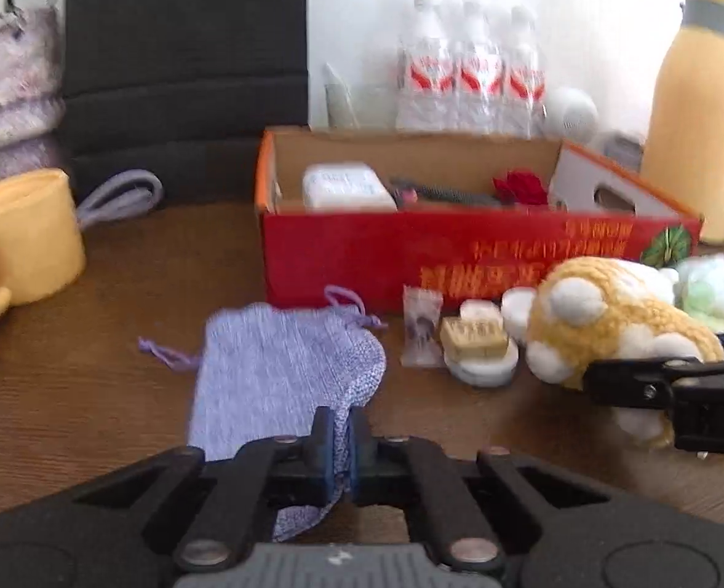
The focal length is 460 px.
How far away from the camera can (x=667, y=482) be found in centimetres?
17.1

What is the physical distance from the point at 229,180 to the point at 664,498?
0.448 meters

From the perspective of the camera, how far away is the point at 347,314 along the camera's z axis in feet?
0.843

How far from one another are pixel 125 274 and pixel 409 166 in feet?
0.967

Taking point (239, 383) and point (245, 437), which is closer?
point (245, 437)

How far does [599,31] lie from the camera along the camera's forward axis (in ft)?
1.701

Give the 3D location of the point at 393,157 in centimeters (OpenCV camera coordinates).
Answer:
(3.3, -13.9, 45.5)

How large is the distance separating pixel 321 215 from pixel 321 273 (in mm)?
36

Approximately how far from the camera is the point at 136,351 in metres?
0.241

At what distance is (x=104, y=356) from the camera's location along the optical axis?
0.236 meters

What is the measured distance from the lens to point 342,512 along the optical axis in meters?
0.165

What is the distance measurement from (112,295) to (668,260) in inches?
16.15

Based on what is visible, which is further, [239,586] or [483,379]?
[483,379]

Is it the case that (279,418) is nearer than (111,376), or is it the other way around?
(279,418)

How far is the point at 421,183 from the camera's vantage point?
47.1cm

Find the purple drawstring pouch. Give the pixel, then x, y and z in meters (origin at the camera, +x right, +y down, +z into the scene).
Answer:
[282, 367], at (-0.038, 0.035, 0.217)

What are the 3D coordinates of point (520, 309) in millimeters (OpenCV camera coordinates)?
(95, 9, 265)

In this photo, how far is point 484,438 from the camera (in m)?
0.200
